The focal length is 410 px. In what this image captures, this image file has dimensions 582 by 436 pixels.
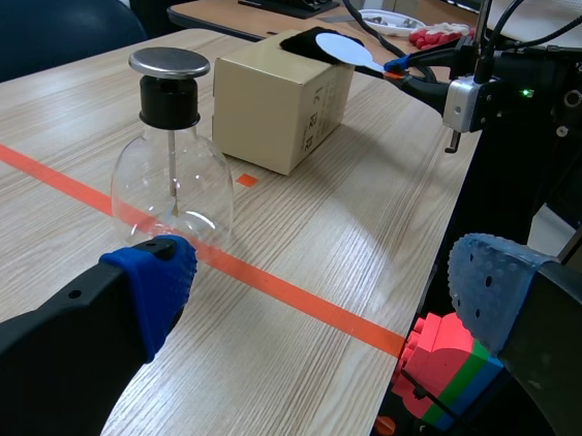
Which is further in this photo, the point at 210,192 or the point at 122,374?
the point at 210,192

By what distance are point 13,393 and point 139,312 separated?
0.035m

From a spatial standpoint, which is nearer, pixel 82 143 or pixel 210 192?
pixel 210 192

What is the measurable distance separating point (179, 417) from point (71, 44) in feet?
2.138

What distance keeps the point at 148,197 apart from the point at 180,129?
53 mm

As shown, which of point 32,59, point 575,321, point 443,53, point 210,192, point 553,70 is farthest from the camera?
point 32,59

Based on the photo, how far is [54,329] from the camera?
2.77 inches

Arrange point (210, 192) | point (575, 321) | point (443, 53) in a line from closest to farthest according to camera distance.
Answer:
point (575, 321), point (210, 192), point (443, 53)

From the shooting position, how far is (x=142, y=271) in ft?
0.307

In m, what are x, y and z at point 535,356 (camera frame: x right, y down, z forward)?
(0.053, 0.030, 0.086)

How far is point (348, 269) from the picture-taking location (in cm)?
35.1

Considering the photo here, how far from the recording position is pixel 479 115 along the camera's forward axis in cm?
35.8

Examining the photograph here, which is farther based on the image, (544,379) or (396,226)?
(396,226)

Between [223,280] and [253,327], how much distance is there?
0.051 m

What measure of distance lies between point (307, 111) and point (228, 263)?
187 mm

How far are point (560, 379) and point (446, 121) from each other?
329 mm

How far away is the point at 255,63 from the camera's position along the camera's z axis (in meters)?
0.412

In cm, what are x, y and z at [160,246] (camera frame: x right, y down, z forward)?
(-3.4, 0.7, 10.5)

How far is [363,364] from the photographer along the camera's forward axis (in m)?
0.277

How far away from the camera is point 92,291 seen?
0.269 ft

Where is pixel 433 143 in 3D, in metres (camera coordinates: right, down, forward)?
(0.195, -0.102, 0.561)

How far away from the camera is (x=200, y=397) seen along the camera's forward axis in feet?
0.809

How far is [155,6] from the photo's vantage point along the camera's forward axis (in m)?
1.247
